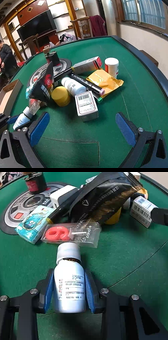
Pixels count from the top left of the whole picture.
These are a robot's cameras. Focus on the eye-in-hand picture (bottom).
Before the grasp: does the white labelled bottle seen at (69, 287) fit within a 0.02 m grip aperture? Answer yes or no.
no
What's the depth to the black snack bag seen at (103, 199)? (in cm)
10.7 cm
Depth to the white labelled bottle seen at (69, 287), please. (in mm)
90 mm
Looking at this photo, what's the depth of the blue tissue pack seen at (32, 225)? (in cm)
16.8 cm
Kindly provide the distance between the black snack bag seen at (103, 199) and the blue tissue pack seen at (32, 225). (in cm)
12.1 cm
